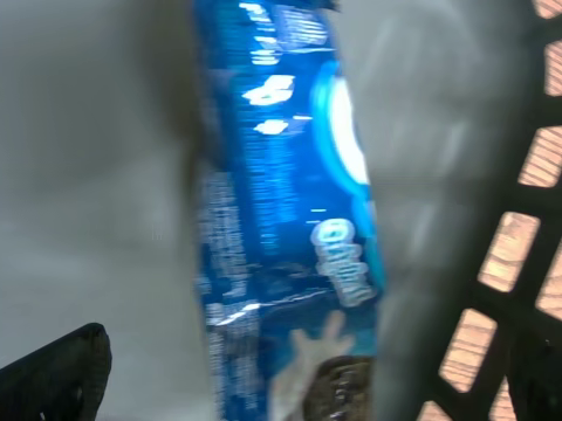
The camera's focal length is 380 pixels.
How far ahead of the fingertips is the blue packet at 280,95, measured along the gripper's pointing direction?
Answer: approx. 0.9 in
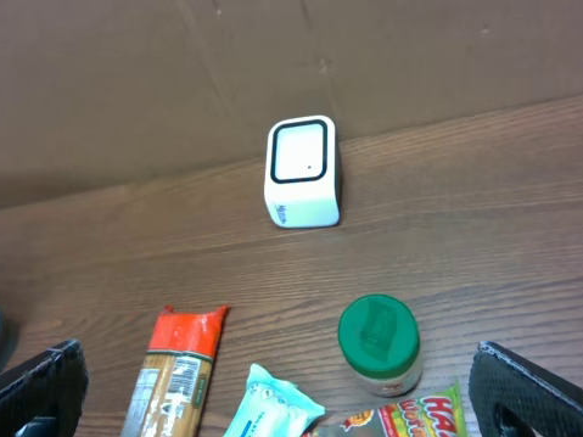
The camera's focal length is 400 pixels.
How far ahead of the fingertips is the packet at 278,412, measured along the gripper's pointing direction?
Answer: approx. 6.9 in
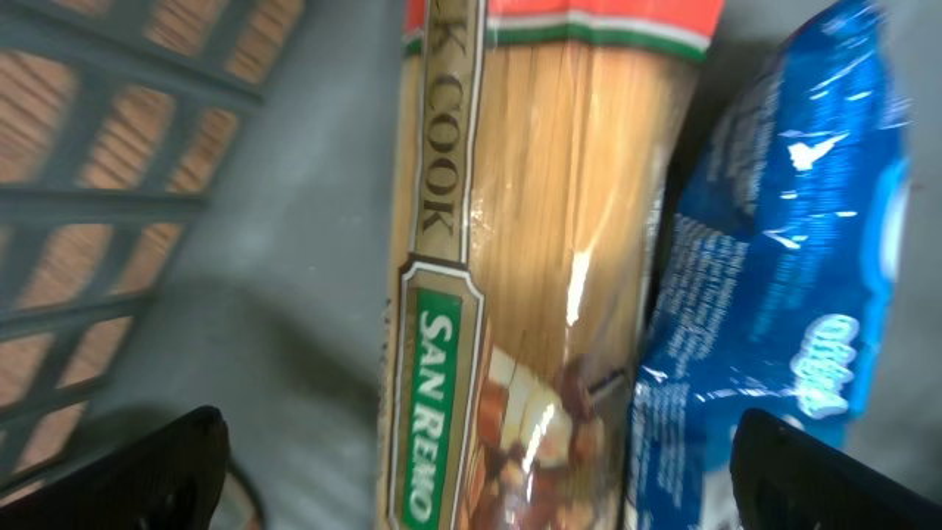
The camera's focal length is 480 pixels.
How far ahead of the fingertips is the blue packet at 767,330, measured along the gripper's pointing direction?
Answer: approx. 0.6 in
